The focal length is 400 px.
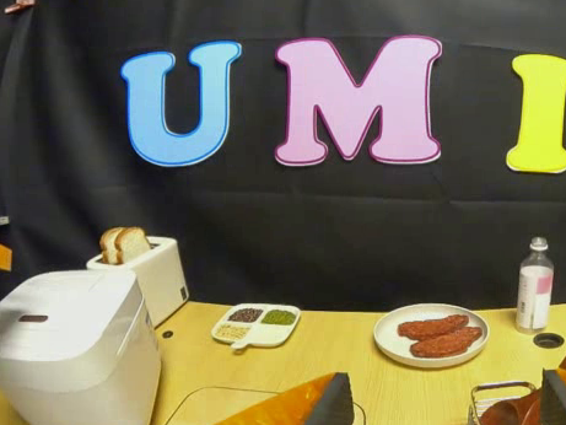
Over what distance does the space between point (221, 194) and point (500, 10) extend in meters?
0.794

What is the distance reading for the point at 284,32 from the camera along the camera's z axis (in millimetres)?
761

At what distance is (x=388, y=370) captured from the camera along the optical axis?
55.2 centimetres

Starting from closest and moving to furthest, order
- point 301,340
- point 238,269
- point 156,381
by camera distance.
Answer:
1. point 156,381
2. point 301,340
3. point 238,269

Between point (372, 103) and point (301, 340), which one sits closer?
point (301, 340)

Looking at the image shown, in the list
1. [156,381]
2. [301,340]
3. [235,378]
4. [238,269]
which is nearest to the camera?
[156,381]

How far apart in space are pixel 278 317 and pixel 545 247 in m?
0.529

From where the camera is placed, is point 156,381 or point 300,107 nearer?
point 156,381

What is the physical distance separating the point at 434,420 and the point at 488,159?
62.4cm

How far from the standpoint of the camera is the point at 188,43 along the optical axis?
2.599 ft

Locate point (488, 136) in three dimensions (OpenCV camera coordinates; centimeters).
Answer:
(43.5, -19.1, 74.6)

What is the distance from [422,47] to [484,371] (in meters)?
0.732

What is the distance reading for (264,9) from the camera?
75.4 cm

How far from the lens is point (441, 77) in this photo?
0.741 metres

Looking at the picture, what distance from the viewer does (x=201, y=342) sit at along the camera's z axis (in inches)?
27.66

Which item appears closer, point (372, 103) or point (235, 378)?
point (235, 378)

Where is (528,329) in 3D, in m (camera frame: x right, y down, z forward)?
(0.421, 0.251, 0.570)

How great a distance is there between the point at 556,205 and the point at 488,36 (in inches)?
19.24

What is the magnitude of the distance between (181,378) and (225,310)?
266mm

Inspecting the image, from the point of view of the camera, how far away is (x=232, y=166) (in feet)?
2.802

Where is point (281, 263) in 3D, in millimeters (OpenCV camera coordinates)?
(-6, 129, 888)

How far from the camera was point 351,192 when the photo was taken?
0.821 meters

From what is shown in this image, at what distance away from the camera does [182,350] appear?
0.675 meters
